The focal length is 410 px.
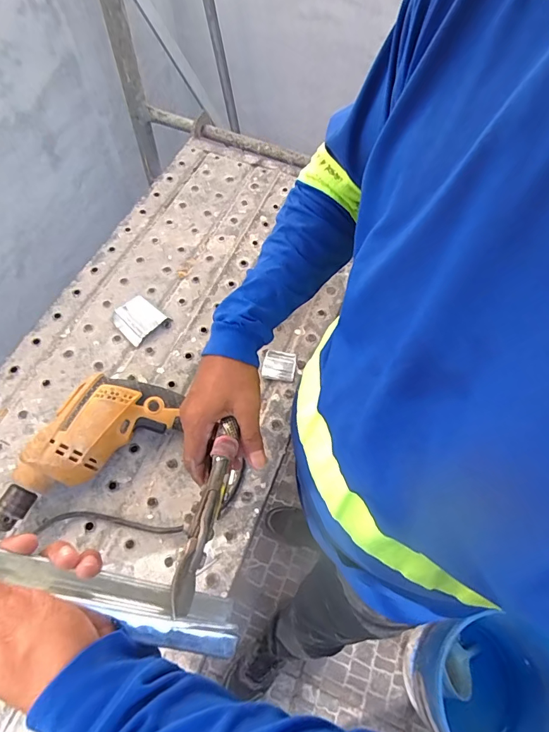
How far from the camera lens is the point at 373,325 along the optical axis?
0.275m

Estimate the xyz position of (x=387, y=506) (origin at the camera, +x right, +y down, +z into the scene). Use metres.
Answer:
(0.079, 0.098, 0.284)

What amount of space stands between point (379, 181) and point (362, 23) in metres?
0.994

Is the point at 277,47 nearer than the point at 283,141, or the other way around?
the point at 277,47

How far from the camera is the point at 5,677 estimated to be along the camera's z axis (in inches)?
8.30

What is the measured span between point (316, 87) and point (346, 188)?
93.1 cm

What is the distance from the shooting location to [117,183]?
1.112m

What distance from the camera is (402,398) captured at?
0.840ft

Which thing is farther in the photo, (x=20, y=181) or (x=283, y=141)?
(x=283, y=141)

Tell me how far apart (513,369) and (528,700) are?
4.661 feet

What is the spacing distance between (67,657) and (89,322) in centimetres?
48.9

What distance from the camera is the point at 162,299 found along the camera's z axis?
650mm

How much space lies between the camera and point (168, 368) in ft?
1.927

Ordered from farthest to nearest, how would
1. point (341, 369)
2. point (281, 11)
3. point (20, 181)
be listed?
1. point (281, 11)
2. point (20, 181)
3. point (341, 369)

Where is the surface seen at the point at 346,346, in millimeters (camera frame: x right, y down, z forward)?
(55, -15, 309)

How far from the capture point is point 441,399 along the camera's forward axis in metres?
0.230

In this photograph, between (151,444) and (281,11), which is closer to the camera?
(151,444)

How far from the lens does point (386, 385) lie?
26.7 cm

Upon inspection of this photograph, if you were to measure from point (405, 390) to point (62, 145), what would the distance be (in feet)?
3.203

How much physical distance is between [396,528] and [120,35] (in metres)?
0.989

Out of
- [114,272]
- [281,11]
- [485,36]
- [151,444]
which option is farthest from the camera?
[281,11]

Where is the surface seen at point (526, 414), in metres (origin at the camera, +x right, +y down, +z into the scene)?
(0.115, 0.022, 0.185)

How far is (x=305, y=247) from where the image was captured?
404mm
